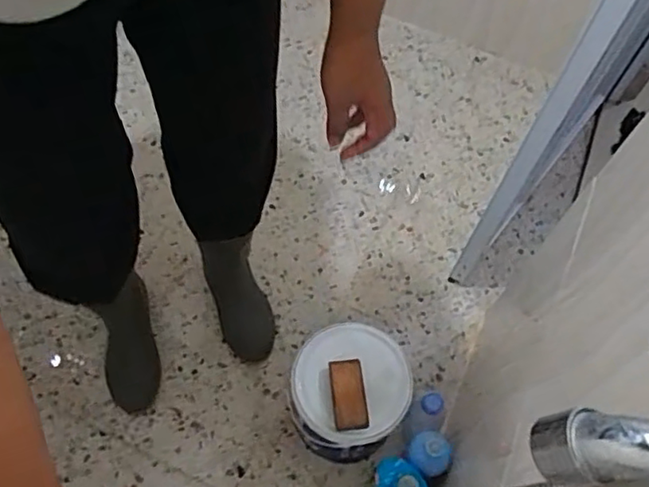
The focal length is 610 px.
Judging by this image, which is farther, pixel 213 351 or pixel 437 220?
pixel 437 220

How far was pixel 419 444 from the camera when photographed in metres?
0.883

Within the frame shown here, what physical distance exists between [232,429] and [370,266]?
1.372 ft

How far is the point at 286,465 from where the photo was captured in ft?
3.422

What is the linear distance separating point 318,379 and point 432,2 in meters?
1.003

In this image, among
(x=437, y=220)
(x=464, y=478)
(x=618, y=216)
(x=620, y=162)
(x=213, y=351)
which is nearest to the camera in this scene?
(x=618, y=216)

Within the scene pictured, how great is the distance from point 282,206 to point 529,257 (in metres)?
0.526

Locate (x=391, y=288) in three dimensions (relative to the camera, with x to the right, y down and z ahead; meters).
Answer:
(0.134, 0.091, 1.220)

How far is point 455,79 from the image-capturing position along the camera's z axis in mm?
1525

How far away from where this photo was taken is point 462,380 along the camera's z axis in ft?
3.757

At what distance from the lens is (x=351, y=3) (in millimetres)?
526

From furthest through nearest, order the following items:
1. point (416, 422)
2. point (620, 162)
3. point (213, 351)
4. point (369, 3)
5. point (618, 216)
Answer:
point (213, 351), point (416, 422), point (620, 162), point (618, 216), point (369, 3)

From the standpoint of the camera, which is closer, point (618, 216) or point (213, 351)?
point (618, 216)

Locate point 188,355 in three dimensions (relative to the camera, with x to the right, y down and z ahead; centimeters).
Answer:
(-25.4, 20.8, 113.4)

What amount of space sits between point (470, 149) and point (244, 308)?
657 millimetres

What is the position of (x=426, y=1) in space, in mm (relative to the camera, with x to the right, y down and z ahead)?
(246, -582, 1472)

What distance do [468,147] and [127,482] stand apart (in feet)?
3.262

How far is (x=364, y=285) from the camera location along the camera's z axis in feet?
4.004

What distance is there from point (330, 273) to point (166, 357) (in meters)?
0.356

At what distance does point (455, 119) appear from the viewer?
145.7 centimetres

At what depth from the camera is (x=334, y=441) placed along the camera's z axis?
893 millimetres

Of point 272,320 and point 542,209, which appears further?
point 542,209

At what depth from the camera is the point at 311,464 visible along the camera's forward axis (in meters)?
1.045
